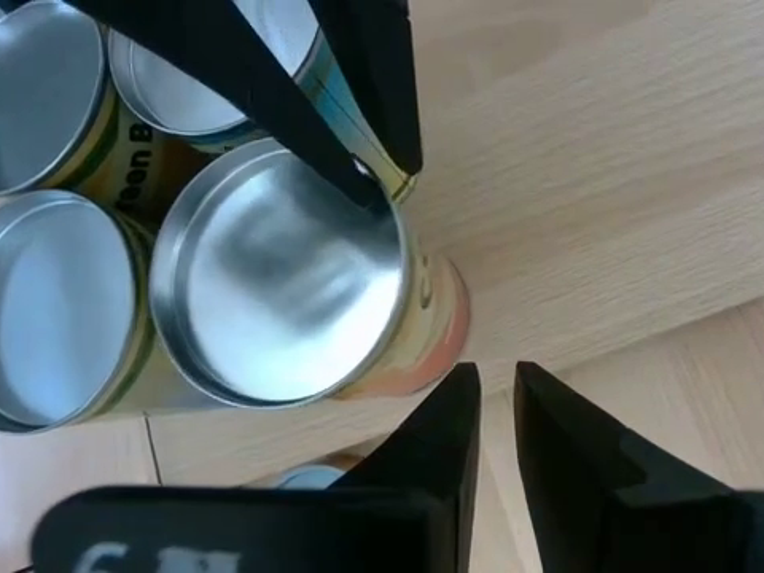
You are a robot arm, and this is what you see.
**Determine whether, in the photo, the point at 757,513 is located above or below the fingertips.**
Below

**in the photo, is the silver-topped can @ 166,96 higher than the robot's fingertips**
Yes

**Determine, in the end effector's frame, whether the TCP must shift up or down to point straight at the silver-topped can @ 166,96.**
Up

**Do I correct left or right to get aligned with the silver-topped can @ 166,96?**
Left

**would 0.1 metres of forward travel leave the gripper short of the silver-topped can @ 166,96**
No

